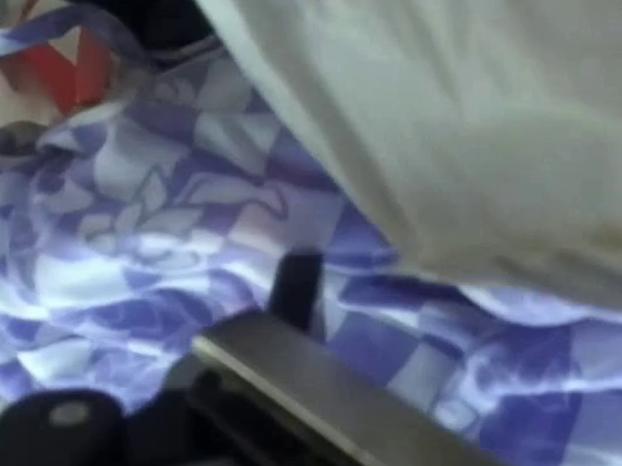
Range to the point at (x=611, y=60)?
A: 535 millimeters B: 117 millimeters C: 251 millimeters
B
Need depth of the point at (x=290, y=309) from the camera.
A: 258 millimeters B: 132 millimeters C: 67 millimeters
B
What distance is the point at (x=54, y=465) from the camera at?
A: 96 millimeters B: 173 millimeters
A
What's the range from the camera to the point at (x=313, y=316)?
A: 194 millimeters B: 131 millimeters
B
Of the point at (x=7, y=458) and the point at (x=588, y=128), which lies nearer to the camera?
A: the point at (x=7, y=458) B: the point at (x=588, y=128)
A
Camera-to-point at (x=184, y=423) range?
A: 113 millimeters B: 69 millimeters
A
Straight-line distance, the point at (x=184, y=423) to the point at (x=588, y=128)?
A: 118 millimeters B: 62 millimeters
B
